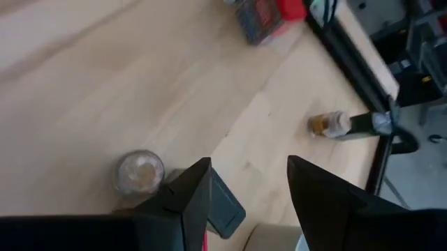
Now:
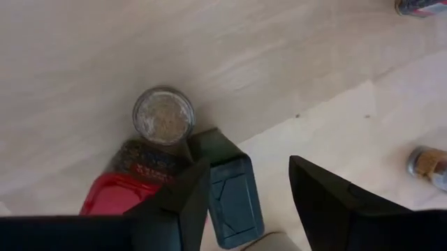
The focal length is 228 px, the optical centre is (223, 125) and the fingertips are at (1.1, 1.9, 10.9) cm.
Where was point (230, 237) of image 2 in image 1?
[226, 227]
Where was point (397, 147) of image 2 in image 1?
[298, 123]
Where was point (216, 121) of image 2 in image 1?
[174, 164]
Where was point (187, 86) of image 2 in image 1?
[143, 146]
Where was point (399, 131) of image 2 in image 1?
[292, 114]
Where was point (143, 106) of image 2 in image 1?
[123, 168]
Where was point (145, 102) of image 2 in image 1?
[124, 165]
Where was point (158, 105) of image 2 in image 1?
[133, 164]
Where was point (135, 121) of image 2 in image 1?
[118, 184]
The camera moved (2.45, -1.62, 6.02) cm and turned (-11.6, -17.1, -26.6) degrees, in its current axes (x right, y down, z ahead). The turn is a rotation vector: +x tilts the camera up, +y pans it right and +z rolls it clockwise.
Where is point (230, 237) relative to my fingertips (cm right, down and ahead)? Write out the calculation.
Same point in image 1: (226, 227)
Lens distortion: small
Corrected for the turn = (226, 227) rotated by (11.6, 17.1, 26.6) degrees = (257, 185)
Parallax in y = 185 - 237 = -52 px
Pixels from centre = 185 - 125 = 60 px
Depth = (focal length × move down - pixels from centre × move ahead) / parallax = (228 × (-1.62) - 60 × 6.02) / (-52) = (-369.36 - 361.2) / (-52) = -730.56 / (-52) = 14.0 cm
Right of the camera = (x - centre x) × depth / focal length = (230 - 223) × 14.0 / 228 = 0.4 cm
Down from the camera = (y - centre y) × depth / focal length = (237 - 125) × 14.0 / 228 = 6.9 cm
Offset = (right, down, depth) - fingertips = (0.4, 6.9, 14.0) - (1.1, 1.9, 10.9) = (-0.7, 5.0, 3.1) cm
If I closed now, would that point be between the fingertips? no
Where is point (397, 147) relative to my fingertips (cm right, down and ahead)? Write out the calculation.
Same point in image 1: (298, 123)
Lens distortion: small
Corrected for the turn = (298, 123) rotated by (11.6, 17.1, 26.6) degrees = (386, 131)
Parallax in y = 131 - 147 = -16 px
Pixels from centre = 131 - 125 = 6 px
Depth = (focal length × move down - pixels from centre × move ahead) / parallax = (228 × (-1.62) - 6 × 6.02) / (-16) = (-369.36 - 36.12) / (-16) = -405.48 / (-16) = 25.3 cm
Right of the camera = (x - centre x) × depth / focal length = (397 - 223) × 25.3 / 228 = 19.3 cm
Down from the camera = (y - centre y) × depth / focal length = (147 - 125) × 25.3 / 228 = 2.4 cm
Offset = (right, down, depth) - fingertips = (19.3, 2.4, 25.3) - (1.1, 1.9, 10.9) = (18.2, 0.5, 14.4) cm
If I closed now, would that point be between the fingertips? no
